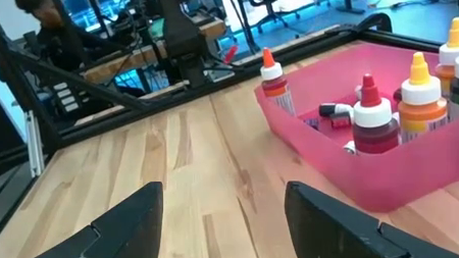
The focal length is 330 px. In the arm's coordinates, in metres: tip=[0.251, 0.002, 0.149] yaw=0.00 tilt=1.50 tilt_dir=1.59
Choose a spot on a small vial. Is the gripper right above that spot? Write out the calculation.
Small vial: pixel (336, 108)
Going straight down, the gripper lands: below the image
Gap right in the image ≈ 0.126 m
Gap up in the image ≈ 0.319 m
Image right, in the arm's axes = (cos(yaw), sin(yaw)) = (cos(0.00), sin(0.00)) = (1.000, 0.000)
Image up, in the arm's axes = (-sin(yaw), cos(yaw)) = (0.000, 1.000)
Move = gap right × image right + gap up × image up = 0.126 × (1.000, 0.000) + 0.319 × (0.000, 1.000) = (0.126, 0.319) m
Goal = tip + move = (0.251, 0.002) + (0.126, 0.319) = (0.377, 0.321) m
Length of the move = √(0.126² + 0.319²) = 0.343 m
Lined up (within 0.02 m)? 0.343 ≥ 0.02, so no
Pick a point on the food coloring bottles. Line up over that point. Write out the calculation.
Food coloring bottles: pixel (423, 96)
Going straight down, the gripper lands: below the image
Gap right in the image ≈ 0.156 m
Gap up in the image ≈ 0.172 m
Image right, in the arm's axes = (cos(yaw), sin(yaw)) = (cos(0.00), sin(0.00)) = (1.000, 0.000)
Image up, in the arm's axes = (-sin(yaw), cos(yaw)) = (0.000, 1.000)
Move = gap right × image right + gap up × image up = 0.156 × (1.000, 0.000) + 0.172 × (0.000, 1.000) = (0.156, 0.172) m
Goal = tip + move = (0.251, 0.002) + (0.156, 0.172) = (0.407, 0.174) m
Length of the move = √(0.156² + 0.172²) = 0.232 m
Already lined up (within 0.02 m)? 0.232 ≥ 0.02, so no
